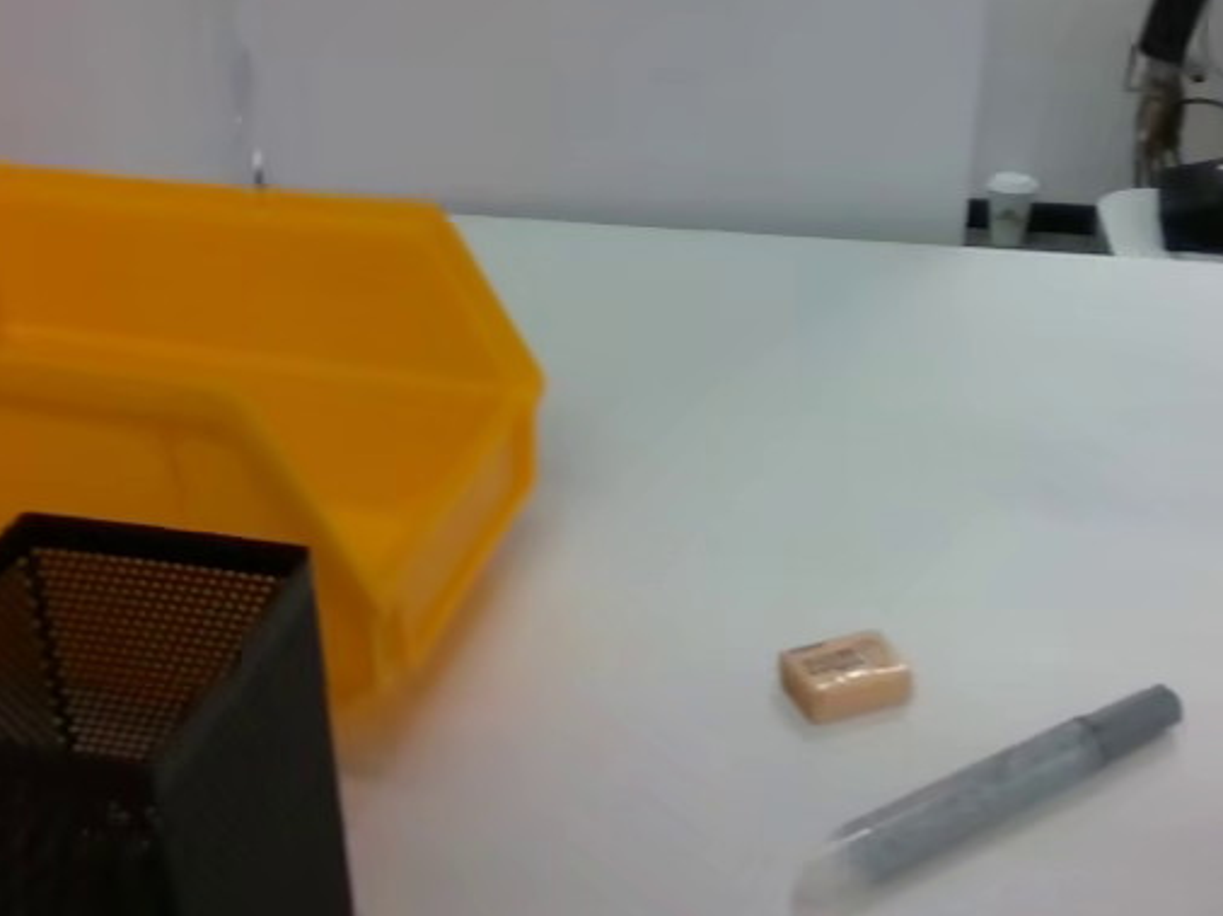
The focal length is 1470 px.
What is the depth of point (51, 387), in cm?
38.8
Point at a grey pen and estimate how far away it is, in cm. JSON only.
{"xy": [999, 786], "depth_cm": 38.9}
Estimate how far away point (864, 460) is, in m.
0.568
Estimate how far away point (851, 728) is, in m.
0.427
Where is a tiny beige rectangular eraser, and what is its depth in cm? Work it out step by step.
Pixel: (842, 673)
Edges: (785, 691), (907, 664)
Apparent size = √((907 - 785)² + (691 - 664)²) = 125 px
Actual size ≈ 3.6 cm
Depth = focal length · actual size / apparent size = 1470 · 3.6 / 125 = 42.3 cm
